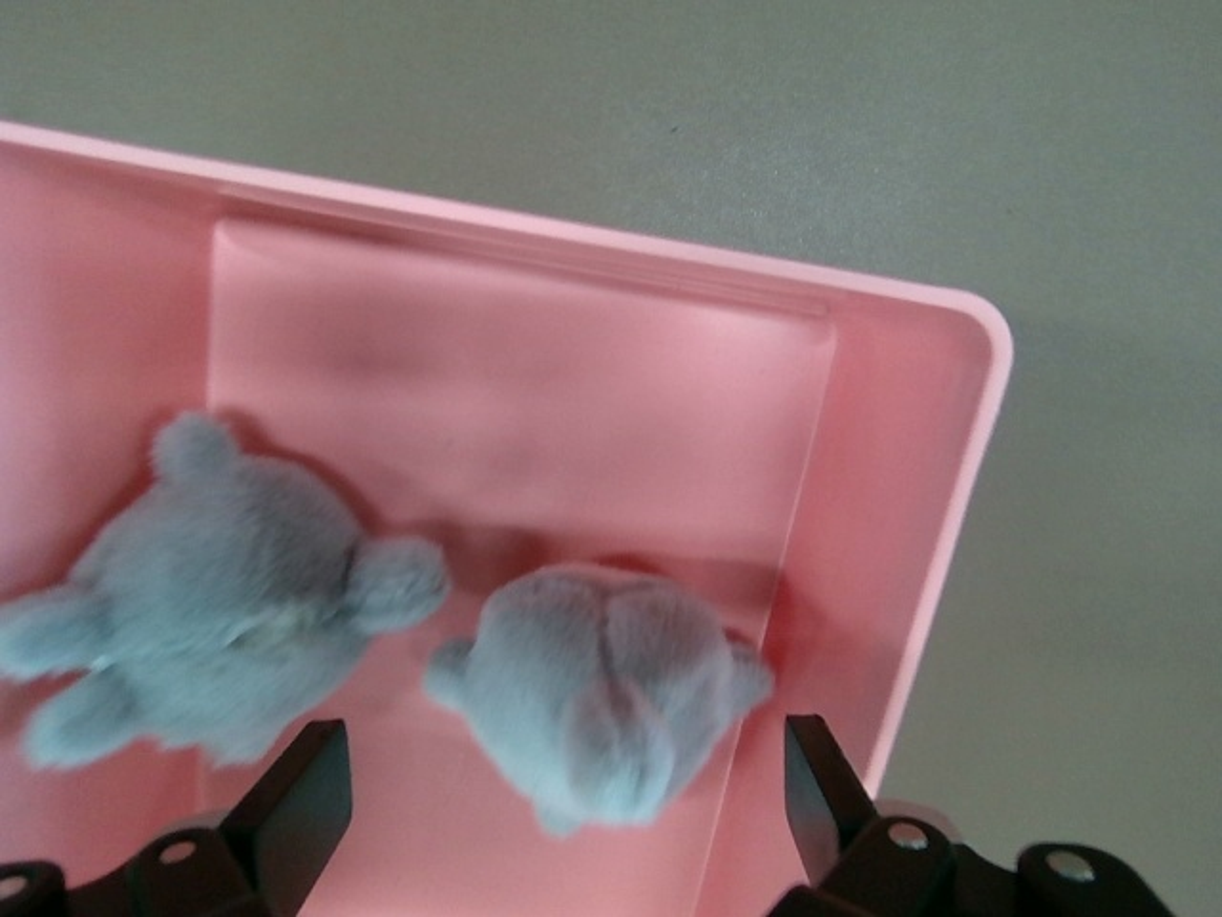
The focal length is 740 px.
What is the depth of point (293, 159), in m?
0.244
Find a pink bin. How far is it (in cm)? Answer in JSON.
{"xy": [527, 390], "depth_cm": 26.1}
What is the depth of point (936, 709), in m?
0.288
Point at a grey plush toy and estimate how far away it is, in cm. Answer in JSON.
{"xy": [222, 606], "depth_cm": 21.0}
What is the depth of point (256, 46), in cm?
23.6
